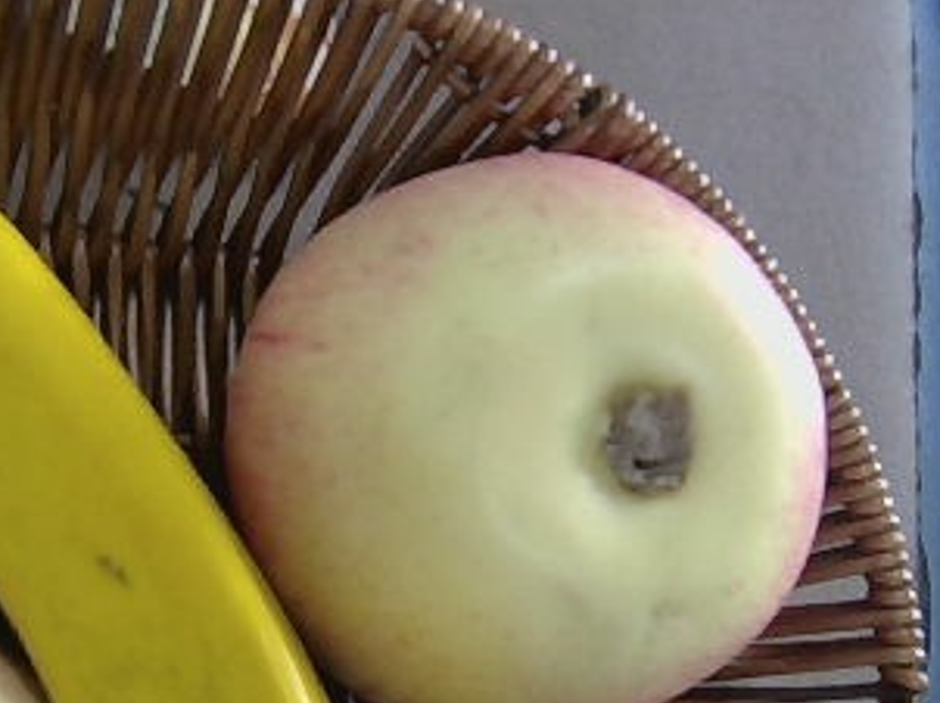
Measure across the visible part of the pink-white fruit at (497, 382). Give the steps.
Actual size ≈ 7.5 cm
Endpoints: (400, 188), (656, 700)
Size in the image = √((656 - 400)² + (700 - 188)²) = 572 px
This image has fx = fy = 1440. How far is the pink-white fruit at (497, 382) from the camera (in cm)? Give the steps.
Depth = focal length · actual size / size in the image = 1440 · 7.5 / 572 = 18.9 cm
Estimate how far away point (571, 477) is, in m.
0.173
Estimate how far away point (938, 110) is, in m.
0.296
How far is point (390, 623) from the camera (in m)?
0.182
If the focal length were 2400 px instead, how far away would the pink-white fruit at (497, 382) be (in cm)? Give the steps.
Depth = focal length · actual size / size in the image = 2400 · 7.5 / 572 = 31.5 cm
